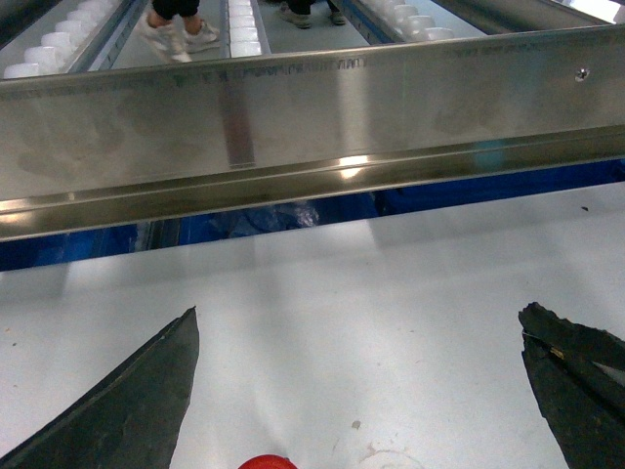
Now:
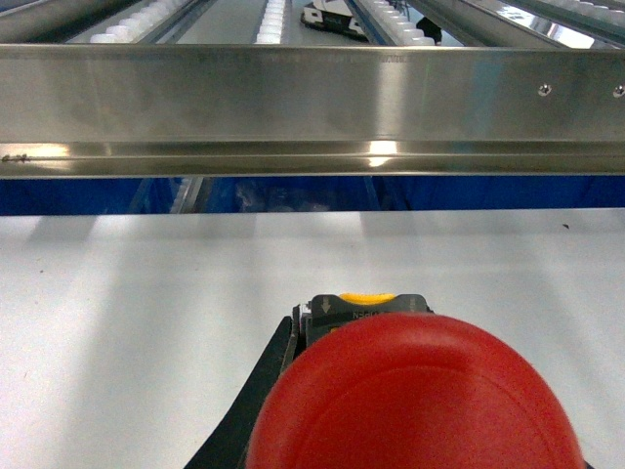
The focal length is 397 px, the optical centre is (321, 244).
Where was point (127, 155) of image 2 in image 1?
[98, 202]
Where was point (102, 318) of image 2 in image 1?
hidden
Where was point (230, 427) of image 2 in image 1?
on the gripper
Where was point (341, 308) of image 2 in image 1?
on the gripper
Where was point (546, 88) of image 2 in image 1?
[583, 72]
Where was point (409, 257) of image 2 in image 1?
[431, 267]
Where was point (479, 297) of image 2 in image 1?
[514, 304]
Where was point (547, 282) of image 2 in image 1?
[580, 277]
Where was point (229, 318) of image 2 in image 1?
[246, 370]
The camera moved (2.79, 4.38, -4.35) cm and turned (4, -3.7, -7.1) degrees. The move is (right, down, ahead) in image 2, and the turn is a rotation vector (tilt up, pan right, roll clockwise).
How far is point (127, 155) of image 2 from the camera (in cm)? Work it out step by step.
Same point in image 1: (98, 202)
Lens distortion: small
Without the rotation = (98, 202) rotated by (-4, 3.7, 7.1) degrees = (137, 206)
Disparity in y = 206 - 155 = 51 px
Pixels from centre = 206 - 244 = -38 px
Depth = (focal length × move down - pixels from centre × move ahead) / disparity = (397 × 4.38 - (-38) × (-4.35)) / 51 = (1738.86 - 165.3) / 51 = 1573.56 / 51 = 30.9 cm
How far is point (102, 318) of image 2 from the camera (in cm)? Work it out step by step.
Same point in image 1: hidden, so can't triangulate
Depth by eye ≈ 32.0 cm
